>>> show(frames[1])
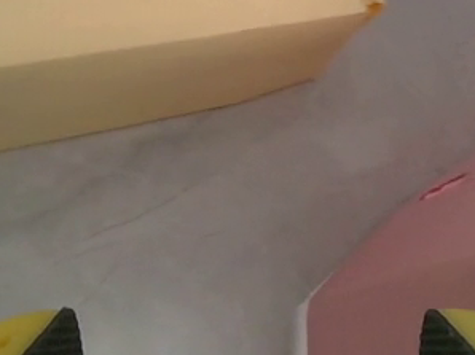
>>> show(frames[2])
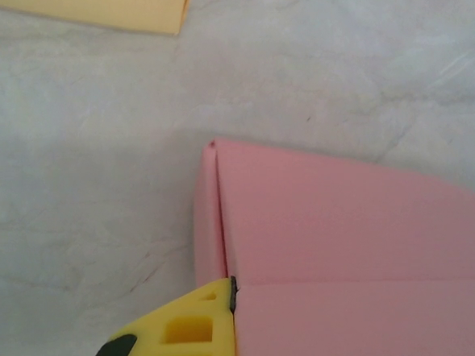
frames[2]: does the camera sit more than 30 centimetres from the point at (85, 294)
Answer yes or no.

no

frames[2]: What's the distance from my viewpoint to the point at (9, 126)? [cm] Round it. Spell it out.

sixteen centimetres

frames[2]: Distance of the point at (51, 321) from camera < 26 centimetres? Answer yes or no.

yes

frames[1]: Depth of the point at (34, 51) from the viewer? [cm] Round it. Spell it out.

thirteen centimetres

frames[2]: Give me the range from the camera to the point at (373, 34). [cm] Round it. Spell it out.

twenty-nine centimetres

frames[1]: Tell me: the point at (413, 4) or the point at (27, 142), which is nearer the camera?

the point at (27, 142)

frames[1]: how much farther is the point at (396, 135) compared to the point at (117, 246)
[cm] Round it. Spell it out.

four centimetres

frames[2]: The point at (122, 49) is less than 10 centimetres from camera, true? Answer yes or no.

no

